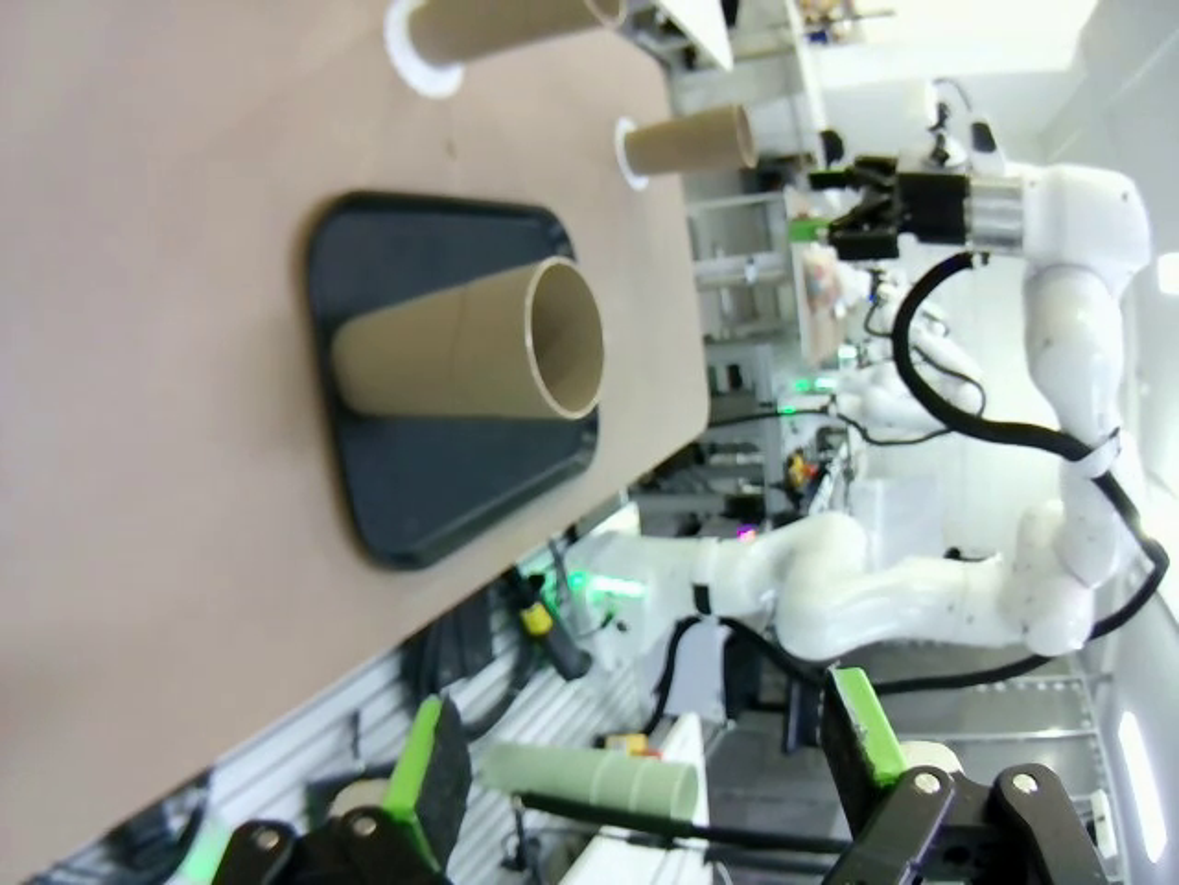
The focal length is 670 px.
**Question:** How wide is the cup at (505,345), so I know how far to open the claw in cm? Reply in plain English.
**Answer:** Something like 7.2 centimeters.

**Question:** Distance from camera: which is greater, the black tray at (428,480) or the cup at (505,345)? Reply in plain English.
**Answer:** The black tray is the farther one.

